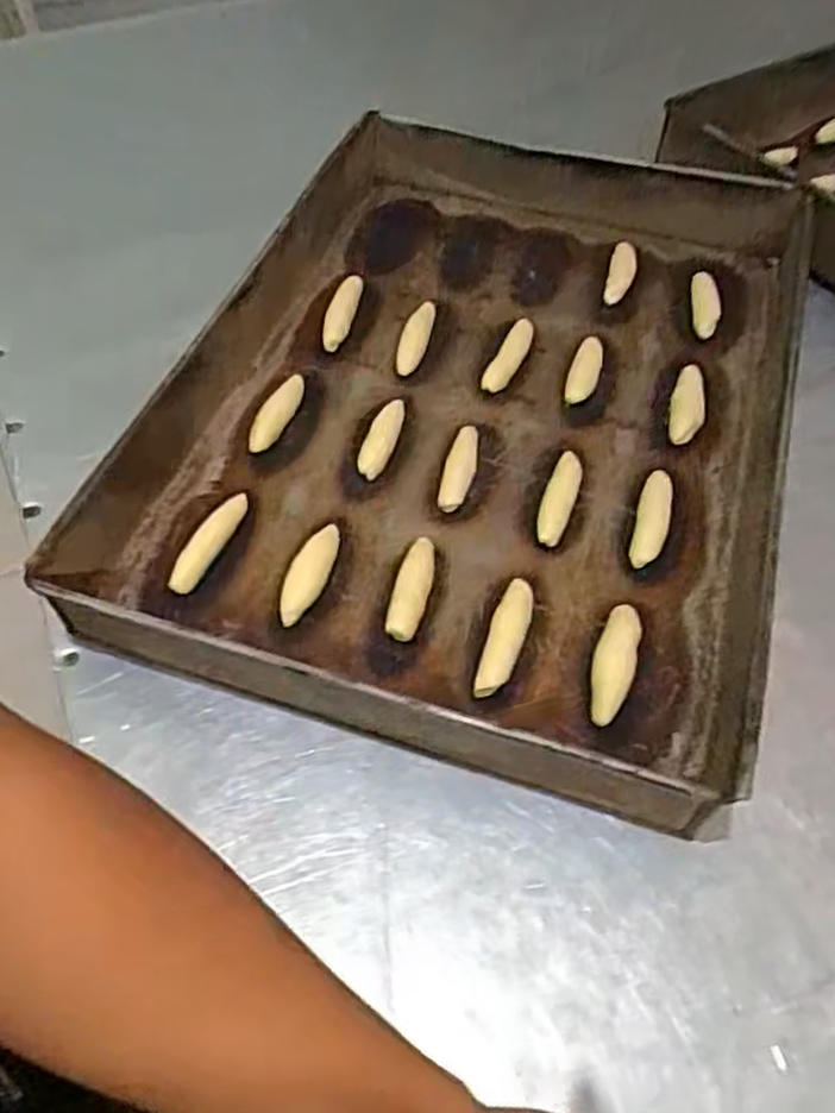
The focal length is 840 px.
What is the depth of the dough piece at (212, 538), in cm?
49.8
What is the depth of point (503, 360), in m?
0.59
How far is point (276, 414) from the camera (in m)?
0.56
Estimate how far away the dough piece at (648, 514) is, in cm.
50.9
